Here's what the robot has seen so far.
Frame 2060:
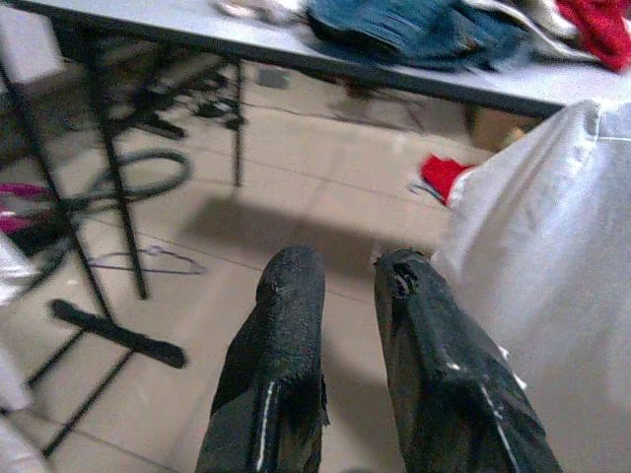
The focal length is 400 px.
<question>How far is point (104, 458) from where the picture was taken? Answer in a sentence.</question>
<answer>Its depth is about 78.1cm.</answer>
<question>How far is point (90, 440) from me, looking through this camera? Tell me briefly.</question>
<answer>Around 80.0cm.</answer>
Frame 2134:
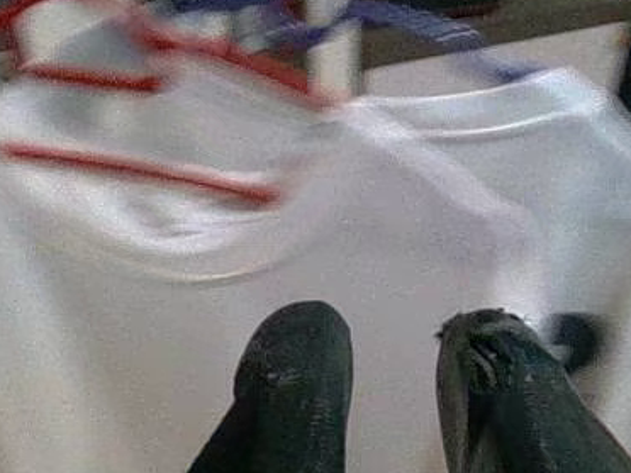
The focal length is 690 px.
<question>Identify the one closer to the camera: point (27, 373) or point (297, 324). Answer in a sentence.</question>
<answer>Point (297, 324) is nearer the lens.</answer>
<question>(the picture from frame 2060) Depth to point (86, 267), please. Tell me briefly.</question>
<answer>Somewhere near 85.6cm.</answer>
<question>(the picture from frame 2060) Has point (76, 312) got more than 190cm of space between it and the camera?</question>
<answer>No</answer>
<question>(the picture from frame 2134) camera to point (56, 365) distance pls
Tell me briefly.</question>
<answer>About 36.3cm.</answer>
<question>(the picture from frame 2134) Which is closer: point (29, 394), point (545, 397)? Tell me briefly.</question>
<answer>point (545, 397)</answer>
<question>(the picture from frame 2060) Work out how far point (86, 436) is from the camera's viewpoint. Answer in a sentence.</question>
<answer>That's 80.4cm.</answer>
